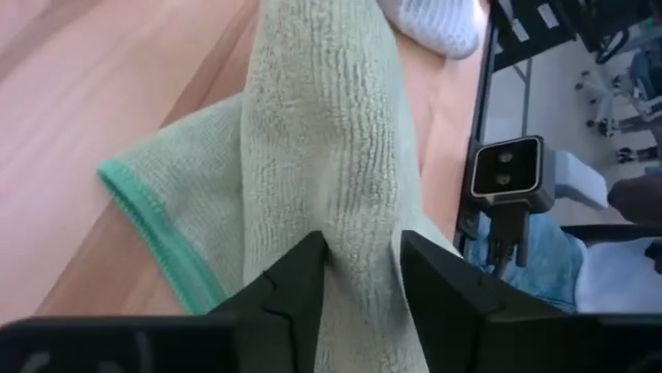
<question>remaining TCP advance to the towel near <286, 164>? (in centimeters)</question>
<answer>Roughly 1.6 centimeters.</answer>
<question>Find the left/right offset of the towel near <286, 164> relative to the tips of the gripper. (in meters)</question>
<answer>Left 0.027 meters.</answer>
